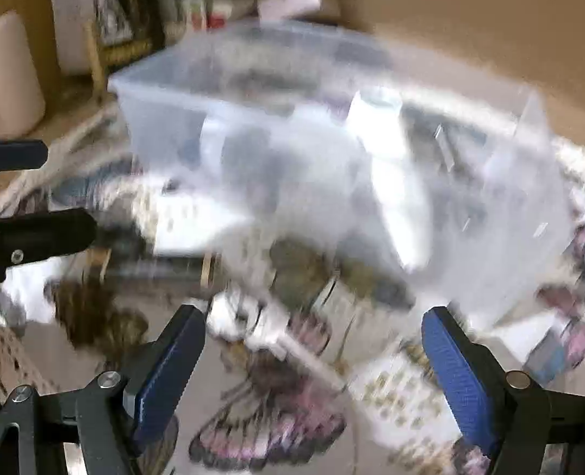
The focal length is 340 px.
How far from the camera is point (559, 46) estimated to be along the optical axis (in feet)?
0.75

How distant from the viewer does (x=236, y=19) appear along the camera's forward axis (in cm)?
30.0

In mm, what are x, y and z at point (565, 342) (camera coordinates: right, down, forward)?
(151, 61, 135)

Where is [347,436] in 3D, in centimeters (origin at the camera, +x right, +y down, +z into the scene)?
(2.2, 8.3, 12.1)

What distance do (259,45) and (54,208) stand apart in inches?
9.09

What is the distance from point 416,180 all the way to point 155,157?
168 mm

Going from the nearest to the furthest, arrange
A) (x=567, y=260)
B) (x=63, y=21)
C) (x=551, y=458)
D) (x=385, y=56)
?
(x=551, y=458) → (x=567, y=260) → (x=385, y=56) → (x=63, y=21)

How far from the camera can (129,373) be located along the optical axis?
0.243 ft

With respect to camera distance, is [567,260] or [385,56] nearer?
[567,260]

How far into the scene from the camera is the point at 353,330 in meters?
0.15

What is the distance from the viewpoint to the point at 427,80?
0.23 m

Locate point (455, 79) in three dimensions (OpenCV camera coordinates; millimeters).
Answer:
(122, -120, 213)

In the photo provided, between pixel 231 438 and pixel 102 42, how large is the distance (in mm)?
373

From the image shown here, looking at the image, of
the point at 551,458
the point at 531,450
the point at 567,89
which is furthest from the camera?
the point at 567,89

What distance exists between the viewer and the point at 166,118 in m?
0.17

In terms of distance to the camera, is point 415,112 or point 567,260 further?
point 415,112

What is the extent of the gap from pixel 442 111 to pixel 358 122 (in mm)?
126

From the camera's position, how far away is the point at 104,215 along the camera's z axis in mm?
200

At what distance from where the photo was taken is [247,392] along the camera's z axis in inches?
5.25

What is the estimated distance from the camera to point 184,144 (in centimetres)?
17.8

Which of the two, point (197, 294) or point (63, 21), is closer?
point (197, 294)

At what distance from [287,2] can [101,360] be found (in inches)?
13.69

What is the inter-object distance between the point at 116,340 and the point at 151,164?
12.4 centimetres
